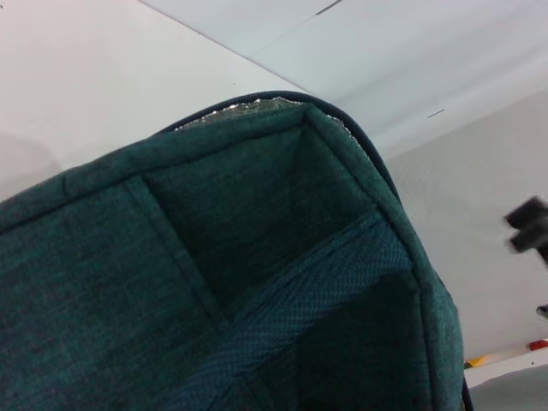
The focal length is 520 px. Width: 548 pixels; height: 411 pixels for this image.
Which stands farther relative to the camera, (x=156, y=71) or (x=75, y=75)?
(x=156, y=71)

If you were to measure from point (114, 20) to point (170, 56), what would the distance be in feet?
0.230

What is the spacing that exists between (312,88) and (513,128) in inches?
35.80

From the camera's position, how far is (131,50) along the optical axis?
1.428 feet

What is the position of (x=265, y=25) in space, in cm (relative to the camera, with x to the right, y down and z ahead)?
(-0.4, -20.2, 58.0)

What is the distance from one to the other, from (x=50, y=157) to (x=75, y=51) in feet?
0.319

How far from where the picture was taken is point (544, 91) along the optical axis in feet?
4.730

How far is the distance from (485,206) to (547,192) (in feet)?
0.531

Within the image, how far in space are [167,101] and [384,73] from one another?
50.4 cm

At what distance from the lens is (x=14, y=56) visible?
12.56 inches

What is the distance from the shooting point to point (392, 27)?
0.698 m

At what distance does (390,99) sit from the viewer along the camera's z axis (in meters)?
1.011

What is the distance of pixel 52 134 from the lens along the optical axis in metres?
0.323

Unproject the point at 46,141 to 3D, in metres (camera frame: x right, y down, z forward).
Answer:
(-0.134, -0.040, 0.317)

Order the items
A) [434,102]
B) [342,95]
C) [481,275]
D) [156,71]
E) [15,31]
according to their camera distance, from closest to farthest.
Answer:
1. [15,31]
2. [156,71]
3. [342,95]
4. [434,102]
5. [481,275]

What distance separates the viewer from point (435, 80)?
0.997 metres

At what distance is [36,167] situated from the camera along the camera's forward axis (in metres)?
0.304

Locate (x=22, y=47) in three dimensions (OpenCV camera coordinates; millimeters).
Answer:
(-153, -100, 328)

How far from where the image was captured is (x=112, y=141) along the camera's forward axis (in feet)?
1.213

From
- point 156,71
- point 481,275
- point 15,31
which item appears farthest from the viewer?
point 481,275

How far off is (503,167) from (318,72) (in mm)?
953

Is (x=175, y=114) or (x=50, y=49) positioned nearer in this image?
(x=50, y=49)

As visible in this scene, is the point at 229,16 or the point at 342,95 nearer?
the point at 229,16
